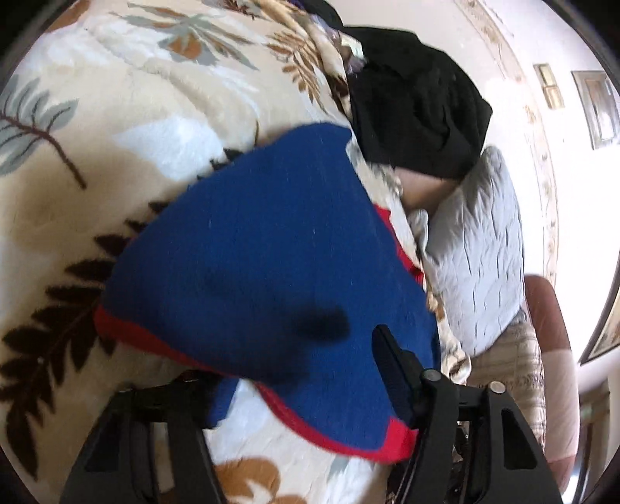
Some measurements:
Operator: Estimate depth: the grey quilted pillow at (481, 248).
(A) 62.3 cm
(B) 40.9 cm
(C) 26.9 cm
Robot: (B) 40.9 cm
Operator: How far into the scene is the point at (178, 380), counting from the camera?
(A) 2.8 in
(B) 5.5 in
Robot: (A) 2.8 in
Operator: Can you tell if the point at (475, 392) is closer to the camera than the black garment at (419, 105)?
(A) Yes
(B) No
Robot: (A) Yes
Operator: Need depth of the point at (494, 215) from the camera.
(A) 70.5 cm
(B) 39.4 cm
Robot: (B) 39.4 cm
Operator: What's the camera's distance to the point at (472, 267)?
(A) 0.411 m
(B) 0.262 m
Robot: (A) 0.411 m
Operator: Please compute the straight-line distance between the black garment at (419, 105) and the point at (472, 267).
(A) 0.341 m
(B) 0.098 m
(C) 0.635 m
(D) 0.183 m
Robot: (A) 0.341 m
